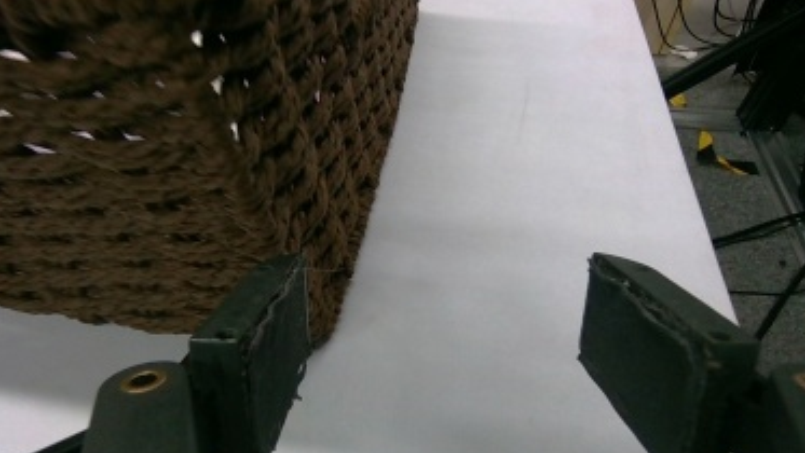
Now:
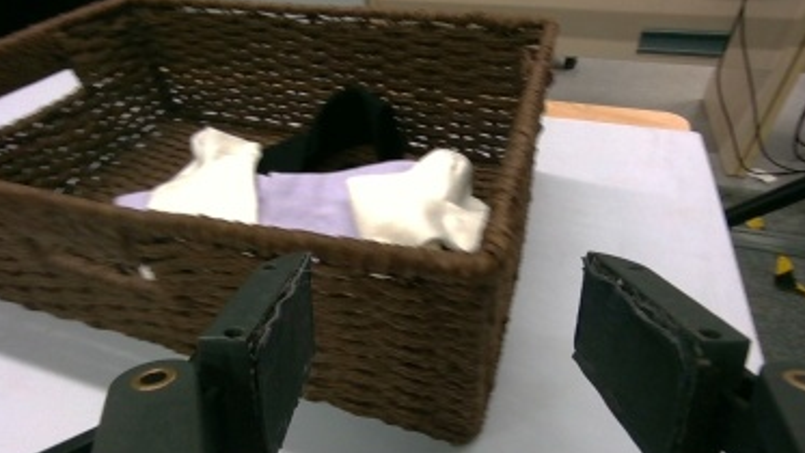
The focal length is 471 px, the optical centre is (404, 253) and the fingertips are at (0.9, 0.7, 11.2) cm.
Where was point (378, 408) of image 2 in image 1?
[179, 318]
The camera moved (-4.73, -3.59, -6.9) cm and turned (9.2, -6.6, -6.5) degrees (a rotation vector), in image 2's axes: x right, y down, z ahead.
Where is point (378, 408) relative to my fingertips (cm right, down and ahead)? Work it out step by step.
Match in image 1: (179, 318)
Lens distortion: small
Without the rotation = (179, 318) rotated by (-9.2, 6.6, 6.5) degrees = (227, 369)
Shift in x = 227 − 378 = -151 px
Pixels from centre = 227 − 404 = -177 px
Depth = (focal length × move right − pixels from centre × move ahead) / shift = (471 × (-4.73) − (-177) × (-6.9)) / (-151) = (-2227.83 − 1221.3) / (-151) = -3449.13 / (-151) = 22.8 cm
Right of the camera = (x − centre x) × depth / focal length = (378 − 404) × 22.8 / 471 = -1.3 cm
Down from the camera = (y − centre y) × depth / focal length = (408 − 253) × 22.8 / 471 = 7.5 cm
Offset = (right, down, depth) − fingertips = (-1.3, 7.5, 22.8) − (0.9, 0.7, 11.2) = (-2.2, 6.8, 11.6) cm
Between the fingers? no
